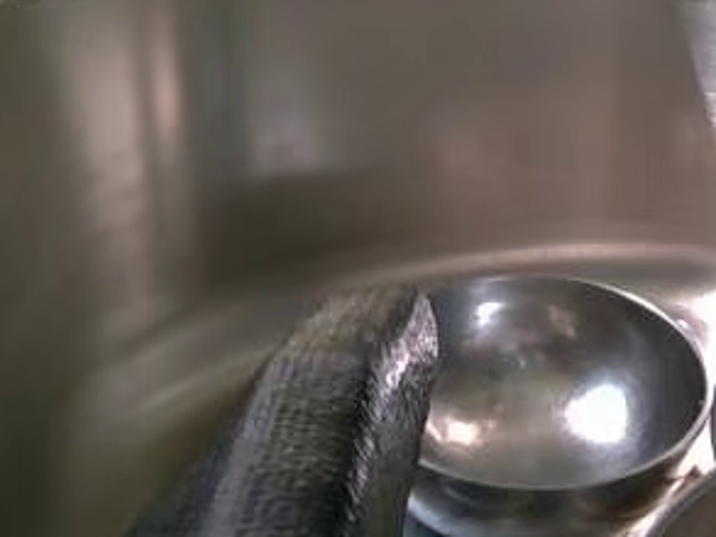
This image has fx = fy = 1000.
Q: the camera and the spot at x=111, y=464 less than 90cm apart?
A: Yep.
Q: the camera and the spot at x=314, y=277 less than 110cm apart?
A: Yep.
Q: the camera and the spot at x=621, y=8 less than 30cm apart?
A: Nope.
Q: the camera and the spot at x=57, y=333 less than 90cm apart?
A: Yep.
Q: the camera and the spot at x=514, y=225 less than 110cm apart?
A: Yep.
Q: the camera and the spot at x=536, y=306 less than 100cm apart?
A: Yep.
